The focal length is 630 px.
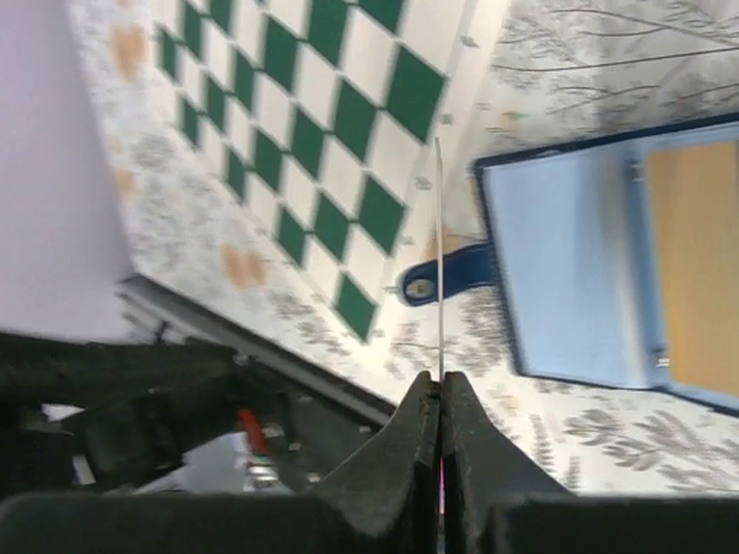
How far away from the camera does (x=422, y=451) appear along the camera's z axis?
0.093 metres

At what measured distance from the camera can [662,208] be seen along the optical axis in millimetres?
208

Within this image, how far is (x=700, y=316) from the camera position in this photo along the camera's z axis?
20.5 cm

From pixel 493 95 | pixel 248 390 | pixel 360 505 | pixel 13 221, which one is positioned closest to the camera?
pixel 360 505

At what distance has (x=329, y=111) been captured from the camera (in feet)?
1.196

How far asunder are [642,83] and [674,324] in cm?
8.7

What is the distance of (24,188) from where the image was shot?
75.3 centimetres

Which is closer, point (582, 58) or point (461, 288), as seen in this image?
point (582, 58)

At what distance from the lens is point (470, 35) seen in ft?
0.883

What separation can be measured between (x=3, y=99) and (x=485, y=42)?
641mm

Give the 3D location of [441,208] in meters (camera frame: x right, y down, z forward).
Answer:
(0.037, -0.034, 0.314)

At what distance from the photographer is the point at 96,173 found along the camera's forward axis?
794 mm

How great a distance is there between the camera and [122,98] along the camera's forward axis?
621 millimetres

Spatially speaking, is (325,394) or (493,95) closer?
(493,95)

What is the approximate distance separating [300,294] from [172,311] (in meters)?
0.272

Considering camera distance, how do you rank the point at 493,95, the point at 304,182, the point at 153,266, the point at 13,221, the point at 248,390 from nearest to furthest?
the point at 493,95 < the point at 304,182 < the point at 248,390 < the point at 153,266 < the point at 13,221

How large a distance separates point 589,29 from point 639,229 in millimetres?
75

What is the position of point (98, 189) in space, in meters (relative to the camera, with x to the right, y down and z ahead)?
(-0.320, -0.103, 0.799)

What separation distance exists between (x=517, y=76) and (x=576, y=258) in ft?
0.260

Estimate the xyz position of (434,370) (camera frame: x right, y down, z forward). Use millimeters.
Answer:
(38, 54, 359)

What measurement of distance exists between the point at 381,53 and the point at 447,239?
0.097 meters

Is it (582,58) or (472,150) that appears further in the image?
(472,150)

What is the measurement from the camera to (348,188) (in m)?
0.371
